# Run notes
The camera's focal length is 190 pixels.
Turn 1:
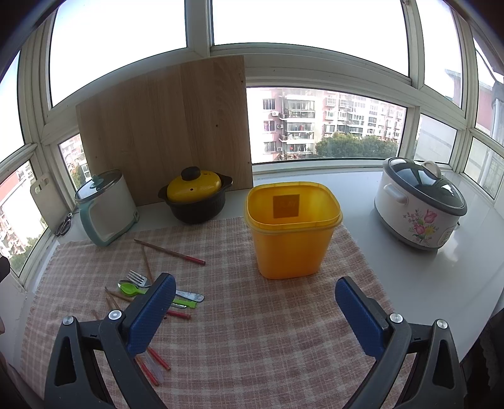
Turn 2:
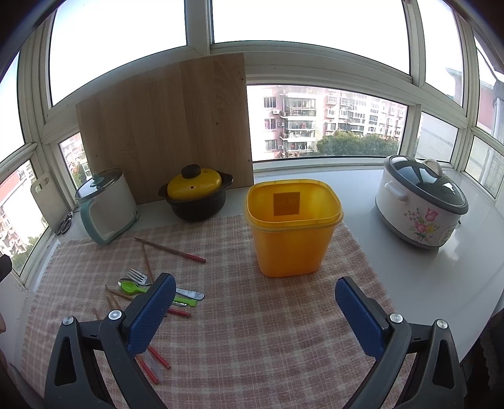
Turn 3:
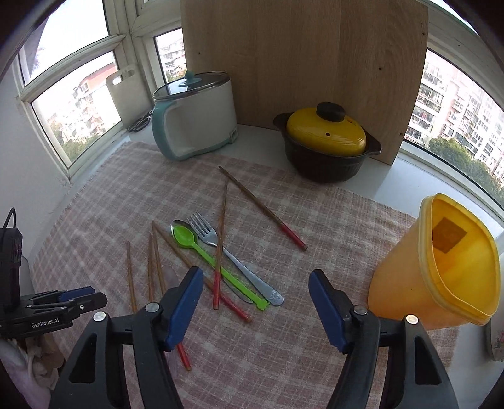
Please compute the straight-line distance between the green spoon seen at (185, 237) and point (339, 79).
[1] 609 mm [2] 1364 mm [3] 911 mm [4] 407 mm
[4]
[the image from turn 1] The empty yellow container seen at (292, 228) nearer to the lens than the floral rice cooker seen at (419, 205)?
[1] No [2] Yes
[2]
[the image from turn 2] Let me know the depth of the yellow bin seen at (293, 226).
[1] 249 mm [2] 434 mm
[1]
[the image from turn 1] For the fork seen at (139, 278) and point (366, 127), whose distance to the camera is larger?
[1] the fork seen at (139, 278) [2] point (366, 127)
[2]
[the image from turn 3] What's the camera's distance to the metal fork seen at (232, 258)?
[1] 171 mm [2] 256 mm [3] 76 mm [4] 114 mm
[2]
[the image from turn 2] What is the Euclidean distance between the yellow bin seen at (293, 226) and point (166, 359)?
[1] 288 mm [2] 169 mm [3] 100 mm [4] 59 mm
[1]
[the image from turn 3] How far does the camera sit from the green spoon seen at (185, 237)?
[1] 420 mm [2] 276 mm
[2]
